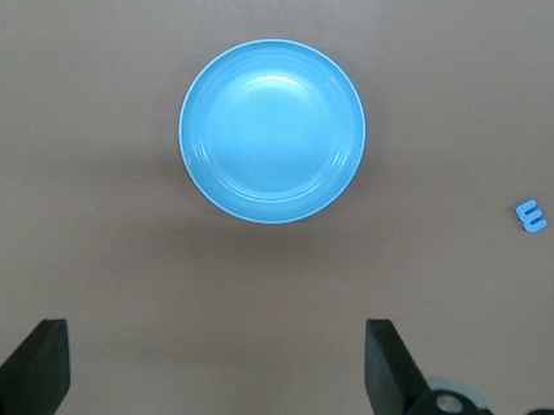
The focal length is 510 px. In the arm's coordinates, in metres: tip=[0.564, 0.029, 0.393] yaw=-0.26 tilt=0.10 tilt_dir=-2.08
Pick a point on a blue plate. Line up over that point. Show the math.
Blue plate: pixel (272, 130)
Going straight down, the gripper lands at: (249, 129)
Error right in the image ≈ 0.024 m
Error up in the image ≈ -0.002 m
Image right, in the arm's axes = (cos(yaw), sin(yaw)) = (cos(-0.26), sin(-0.26)) = (0.966, -0.257)
Image up, in the arm's axes = (-sin(yaw), cos(yaw)) = (0.257, 0.966)
Move = error right × image right + error up × image up = 0.024 × (0.966, -0.257) + (-0.002) × (0.257, 0.966) = (0.023, -0.008) m
Target = tip + move = (0.564, 0.029) + (0.023, -0.008) = (0.587, 0.021) m
Length of the move = √(0.023² + (-0.008)²) = 0.024 m
Lined up already (within 0.02 m)? 0.024 ≥ 0.02, so no
